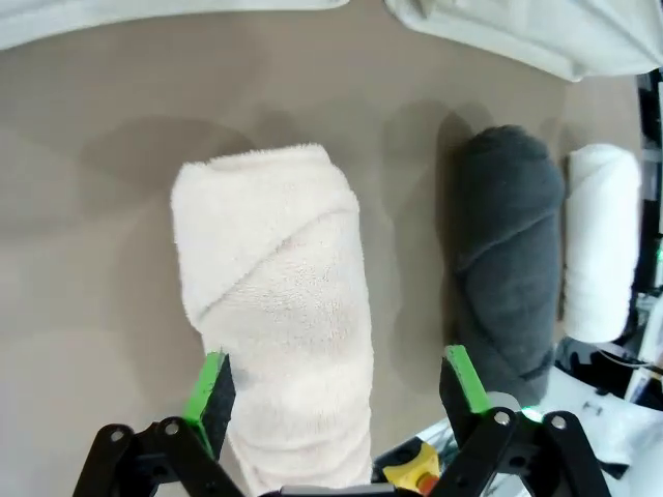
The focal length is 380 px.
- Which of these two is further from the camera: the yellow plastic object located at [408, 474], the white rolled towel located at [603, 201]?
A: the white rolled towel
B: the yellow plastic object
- B: the yellow plastic object
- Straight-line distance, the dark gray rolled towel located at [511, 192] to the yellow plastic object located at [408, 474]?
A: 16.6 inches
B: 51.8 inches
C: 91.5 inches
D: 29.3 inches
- A: 16.6 inches
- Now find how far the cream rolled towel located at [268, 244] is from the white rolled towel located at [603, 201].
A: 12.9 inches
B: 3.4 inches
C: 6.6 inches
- A: 12.9 inches
